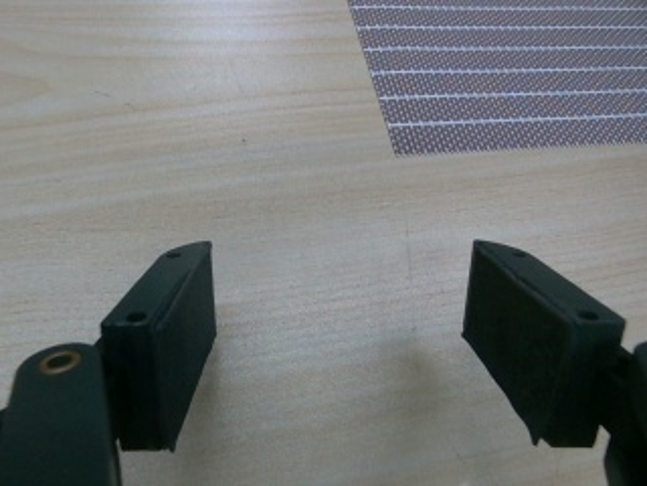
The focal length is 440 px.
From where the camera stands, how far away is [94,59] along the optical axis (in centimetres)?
15.3

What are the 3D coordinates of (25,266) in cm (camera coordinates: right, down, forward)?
(-8.2, 0.6, 11.8)

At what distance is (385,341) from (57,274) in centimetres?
9.2

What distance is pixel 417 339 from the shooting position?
4.85 inches

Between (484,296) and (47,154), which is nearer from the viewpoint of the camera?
(484,296)

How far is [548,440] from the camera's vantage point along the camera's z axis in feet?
0.243

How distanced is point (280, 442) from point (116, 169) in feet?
0.308

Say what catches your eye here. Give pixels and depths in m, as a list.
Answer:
- striped grey mat [548, 69]: 0.180 m

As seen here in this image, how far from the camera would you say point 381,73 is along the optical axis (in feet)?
0.547

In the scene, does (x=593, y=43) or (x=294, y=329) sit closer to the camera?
(x=294, y=329)

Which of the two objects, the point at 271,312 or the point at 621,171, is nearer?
the point at 271,312

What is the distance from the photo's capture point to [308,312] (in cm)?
12.3

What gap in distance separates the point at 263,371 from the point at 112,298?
0.150 ft

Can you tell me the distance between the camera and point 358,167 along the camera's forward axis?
0.481ft

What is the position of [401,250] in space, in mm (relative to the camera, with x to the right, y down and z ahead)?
(24, 2, 135)

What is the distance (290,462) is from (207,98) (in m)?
0.118

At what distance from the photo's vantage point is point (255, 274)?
0.412 feet

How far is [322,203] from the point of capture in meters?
0.139
